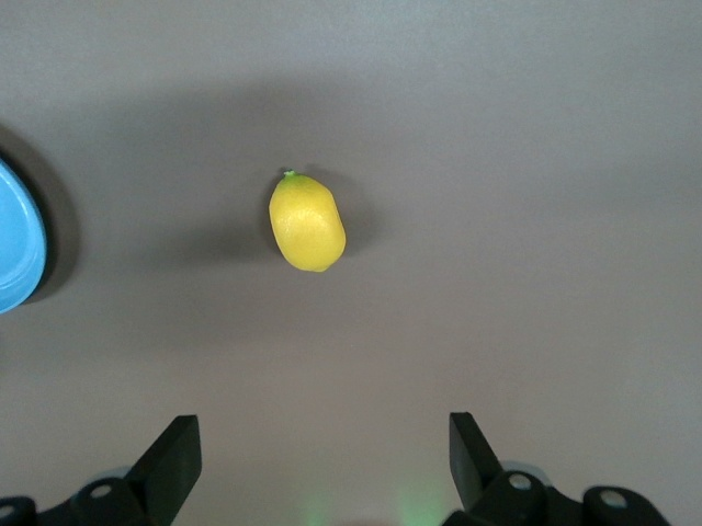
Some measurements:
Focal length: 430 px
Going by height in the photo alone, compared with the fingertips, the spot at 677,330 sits higher.
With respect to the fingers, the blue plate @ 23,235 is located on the left.
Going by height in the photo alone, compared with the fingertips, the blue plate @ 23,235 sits higher.
